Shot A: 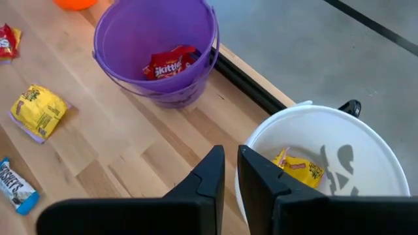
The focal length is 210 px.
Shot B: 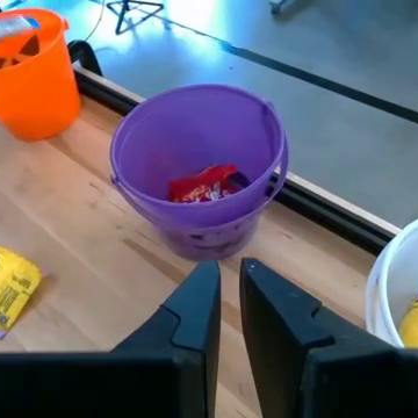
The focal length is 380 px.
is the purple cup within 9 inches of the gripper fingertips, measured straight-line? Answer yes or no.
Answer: no
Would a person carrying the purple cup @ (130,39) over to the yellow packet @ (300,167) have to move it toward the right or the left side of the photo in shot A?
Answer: right
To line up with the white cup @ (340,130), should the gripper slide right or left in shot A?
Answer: right
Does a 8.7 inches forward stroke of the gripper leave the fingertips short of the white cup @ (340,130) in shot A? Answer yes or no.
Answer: no
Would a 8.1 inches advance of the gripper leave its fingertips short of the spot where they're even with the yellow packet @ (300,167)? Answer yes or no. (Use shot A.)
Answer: no
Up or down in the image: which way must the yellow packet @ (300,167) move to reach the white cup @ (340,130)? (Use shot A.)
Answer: up
